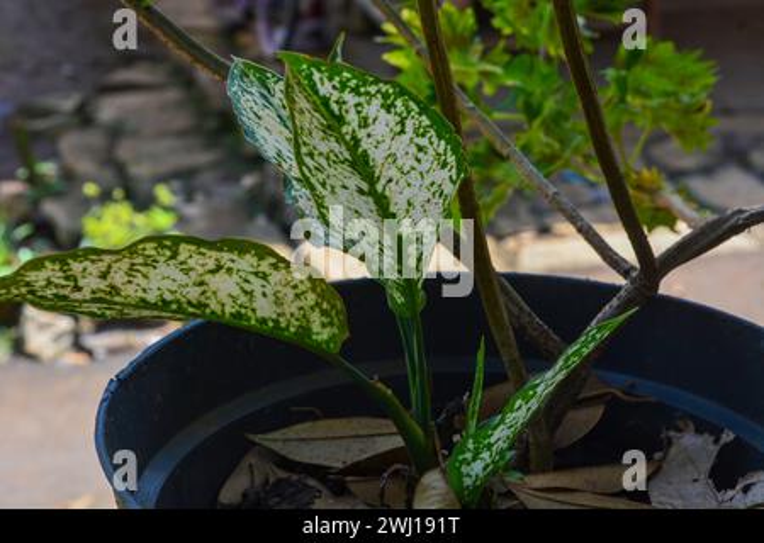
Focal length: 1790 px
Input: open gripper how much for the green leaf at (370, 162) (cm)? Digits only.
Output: 6.6
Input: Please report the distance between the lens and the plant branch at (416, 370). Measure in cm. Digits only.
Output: 80.7
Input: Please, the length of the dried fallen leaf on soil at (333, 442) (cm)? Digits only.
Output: 7.1
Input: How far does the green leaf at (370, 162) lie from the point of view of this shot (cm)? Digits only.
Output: 71.5
